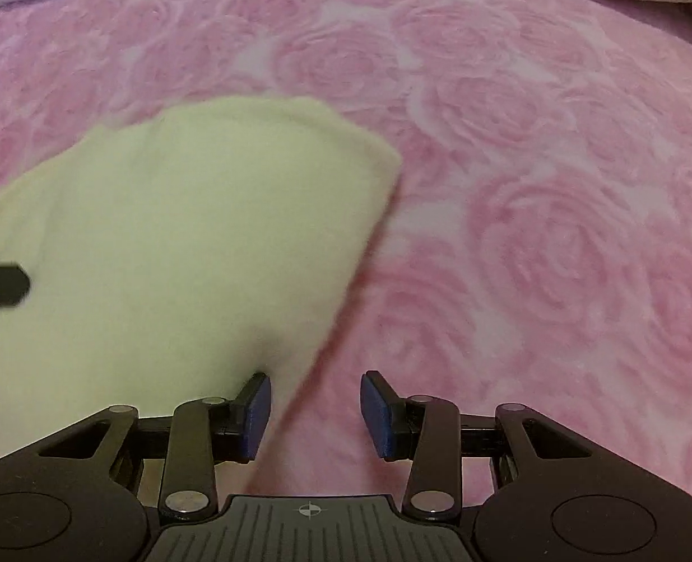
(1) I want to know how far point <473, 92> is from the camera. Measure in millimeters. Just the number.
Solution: 304
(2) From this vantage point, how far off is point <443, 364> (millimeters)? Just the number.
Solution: 192
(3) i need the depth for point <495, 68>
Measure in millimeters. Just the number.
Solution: 321
